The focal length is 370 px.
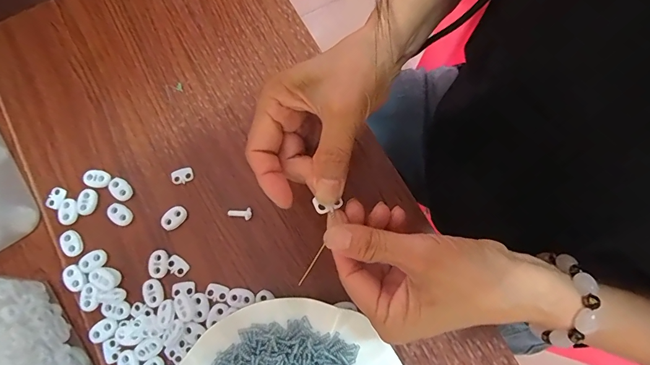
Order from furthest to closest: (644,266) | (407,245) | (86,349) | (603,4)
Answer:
(603,4) > (86,349) > (644,266) > (407,245)

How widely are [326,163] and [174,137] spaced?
7.16 inches

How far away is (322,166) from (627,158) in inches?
10.86

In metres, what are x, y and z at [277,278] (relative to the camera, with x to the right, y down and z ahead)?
(-0.040, 0.081, 0.310)

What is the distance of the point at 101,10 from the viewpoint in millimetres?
370

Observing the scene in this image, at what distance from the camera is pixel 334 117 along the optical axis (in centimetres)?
22.3

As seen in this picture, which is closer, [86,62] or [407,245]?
[407,245]

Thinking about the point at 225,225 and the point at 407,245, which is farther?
the point at 225,225

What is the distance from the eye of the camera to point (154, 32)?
36.7 cm

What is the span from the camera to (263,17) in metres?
0.367

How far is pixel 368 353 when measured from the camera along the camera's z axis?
0.923 ft

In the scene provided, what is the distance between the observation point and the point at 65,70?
1.162ft

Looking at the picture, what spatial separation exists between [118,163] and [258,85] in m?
0.145

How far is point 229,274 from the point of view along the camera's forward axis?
0.312 metres

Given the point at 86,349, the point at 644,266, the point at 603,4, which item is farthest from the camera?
the point at 603,4

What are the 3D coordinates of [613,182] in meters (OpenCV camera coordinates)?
(0.249, 0.000, 0.319)

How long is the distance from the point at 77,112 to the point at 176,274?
0.596ft

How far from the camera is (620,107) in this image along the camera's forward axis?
0.332m

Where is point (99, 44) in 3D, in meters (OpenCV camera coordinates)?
(-0.219, -0.134, 0.359)

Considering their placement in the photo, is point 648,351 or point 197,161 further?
point 197,161

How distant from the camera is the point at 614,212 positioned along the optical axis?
307mm

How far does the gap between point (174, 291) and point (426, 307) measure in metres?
0.208

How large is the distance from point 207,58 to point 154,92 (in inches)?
2.34
